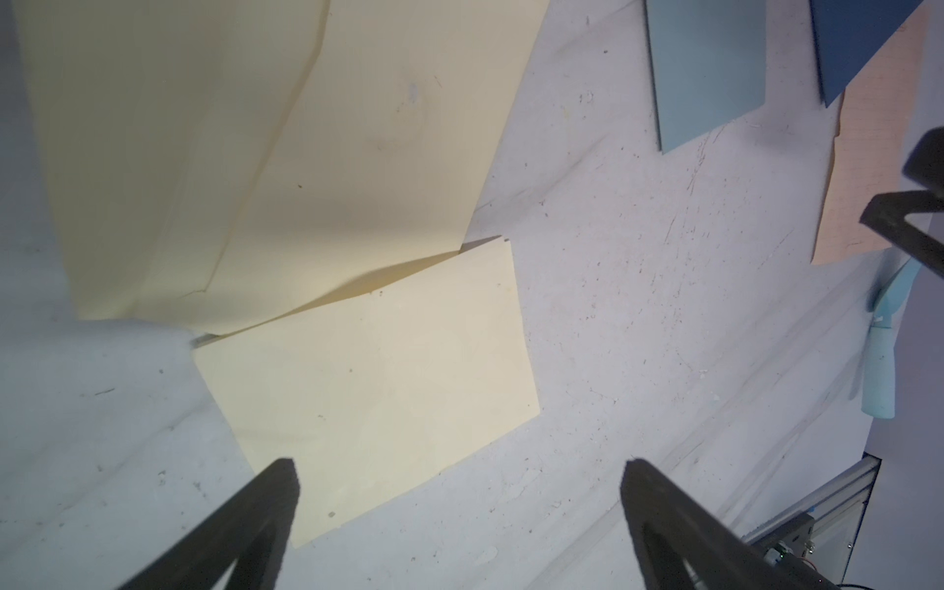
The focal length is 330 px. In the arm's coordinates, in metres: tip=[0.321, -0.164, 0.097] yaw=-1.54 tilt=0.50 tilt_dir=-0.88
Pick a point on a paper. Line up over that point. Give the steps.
Paper: pixel (375, 386)
Spot straight below the gripper: (402, 372)
Offset right in the picture ≈ -0.013 m
Offset up in the picture ≈ -0.005 m
Picture right, in the arm's axes = (cos(yaw), sin(yaw)) = (cos(-1.54), sin(-1.54)) = (0.031, -1.000)
Picture up, in the arm's axes = (-sin(yaw), cos(yaw)) = (1.000, 0.031)
Move = offset right × picture right + offset up × picture up = -0.013 × (0.031, -1.000) + (-0.005) × (1.000, 0.031) = (-0.005, 0.013) m
Target = tip + move = (0.321, -0.164) + (-0.005, 0.013) = (0.316, -0.151) m
Length of the move = √((-0.005)² + 0.013²) = 0.014 m
Lined up before the move (within 0.02 m)? 0.014 < 0.02, so yes
